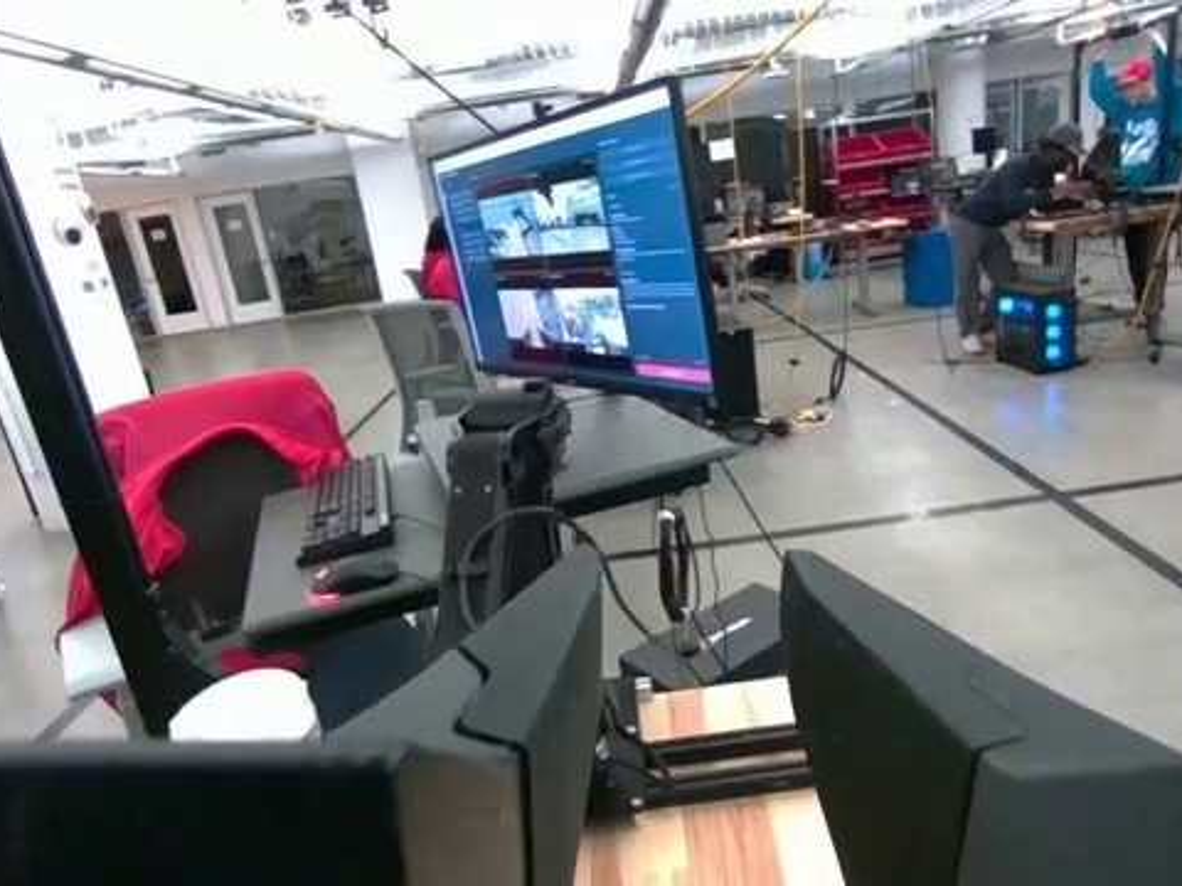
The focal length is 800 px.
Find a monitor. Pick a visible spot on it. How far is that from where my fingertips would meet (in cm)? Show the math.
Where the fingertips would meet: pixel (693, 581), depth ≈ 10.9 cm
Monitor: pixel (570, 207), depth ≈ 119.2 cm
Ahead = object depth − fingertip depth = 119.2 − 10.9 = 108.3 cm
Right of the fingertips ≈ -7.9 cm
Down from the fingertips ≈ -37.2 cm
Total distance = √(ahead² + right² + down²) = √(108.3² + (-7.9)² + (-37.2)²) = 114.8 cm
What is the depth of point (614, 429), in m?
1.445
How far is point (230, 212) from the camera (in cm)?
525.2
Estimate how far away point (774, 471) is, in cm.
373.3
